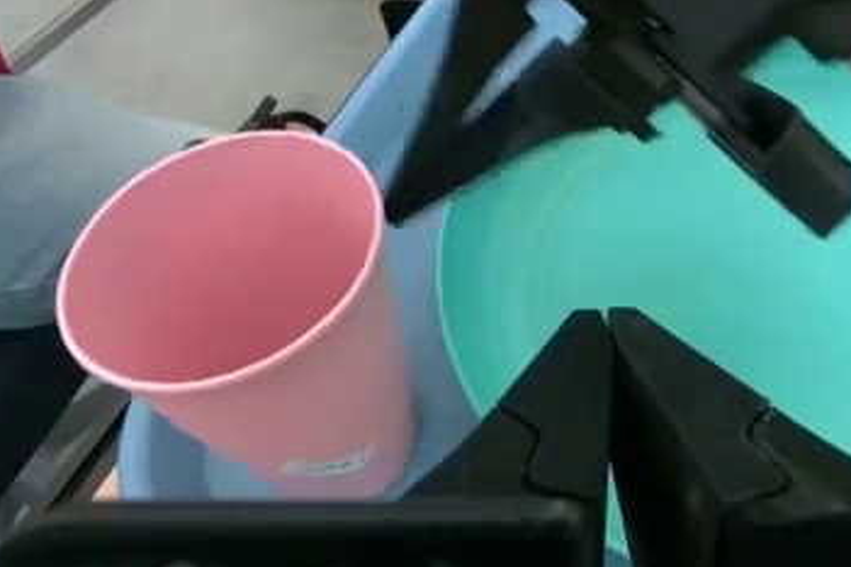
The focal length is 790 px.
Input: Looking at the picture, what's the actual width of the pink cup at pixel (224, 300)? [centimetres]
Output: approximately 7.5 cm
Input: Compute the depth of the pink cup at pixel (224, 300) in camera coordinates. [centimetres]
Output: approximately 23.7 cm
